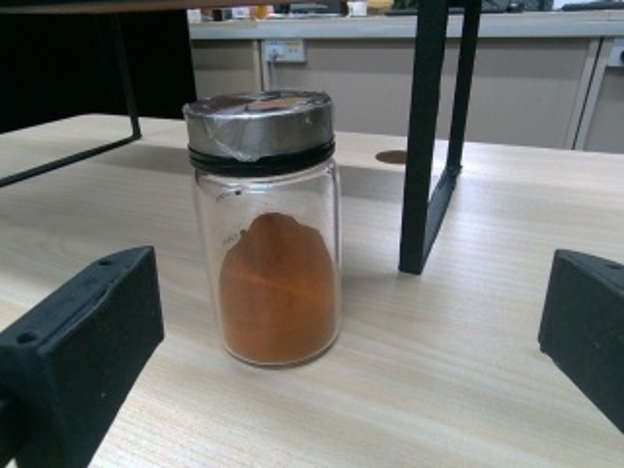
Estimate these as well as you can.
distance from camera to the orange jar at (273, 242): 7.2 inches
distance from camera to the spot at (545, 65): 53.4 inches
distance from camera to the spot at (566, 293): 3.4 inches
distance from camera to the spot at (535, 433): 6.9 inches
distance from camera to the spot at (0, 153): 22.5 inches
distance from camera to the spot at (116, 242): 13.2 inches
